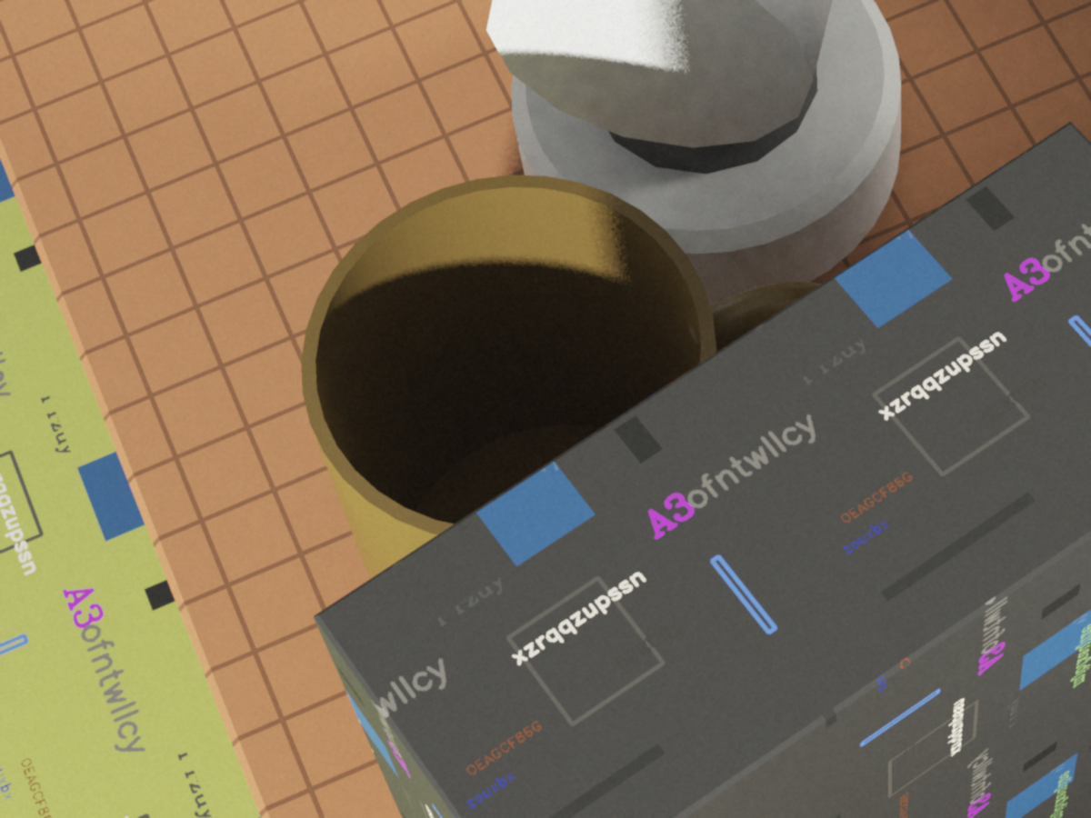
Distance between point 525,397 and point 540,675 please
Answer in mm. Roughly is fine. Format: JSON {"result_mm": 247}
How far is point 678,374 located from point 521,172? Answer in mm. Roughly is fine. Format: JSON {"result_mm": 116}
Tell me how far into the scene point 678,374 sits, measured from the camera. Answer in mm. Roughly is fine. Format: JSON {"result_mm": 647}
